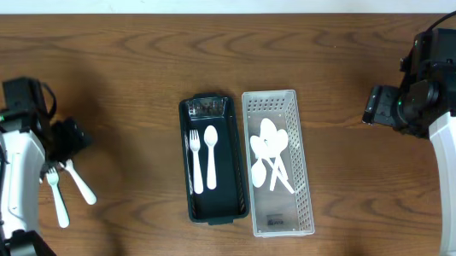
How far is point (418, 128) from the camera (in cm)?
64.1
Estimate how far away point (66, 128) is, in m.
0.748
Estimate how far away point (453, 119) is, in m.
0.451
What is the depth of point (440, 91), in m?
0.471
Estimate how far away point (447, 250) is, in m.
0.431
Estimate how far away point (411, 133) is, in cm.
64.8
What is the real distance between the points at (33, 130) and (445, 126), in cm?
53.5
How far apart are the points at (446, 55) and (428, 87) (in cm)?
8.2
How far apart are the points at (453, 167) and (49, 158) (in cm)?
61.3
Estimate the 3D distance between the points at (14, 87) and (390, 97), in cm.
61.6
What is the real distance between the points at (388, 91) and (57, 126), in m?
0.599
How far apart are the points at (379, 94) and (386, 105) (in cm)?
2.3
